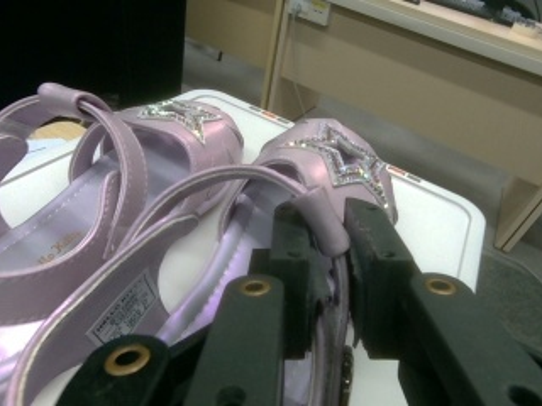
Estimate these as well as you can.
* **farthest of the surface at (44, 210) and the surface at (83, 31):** surface at (83, 31)
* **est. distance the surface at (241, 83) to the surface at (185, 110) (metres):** 2.199
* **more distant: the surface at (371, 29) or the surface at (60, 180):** surface at (371, 29)
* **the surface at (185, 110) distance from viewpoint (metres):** 0.189
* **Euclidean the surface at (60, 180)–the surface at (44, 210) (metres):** 0.042
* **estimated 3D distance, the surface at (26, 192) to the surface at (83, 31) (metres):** 1.251
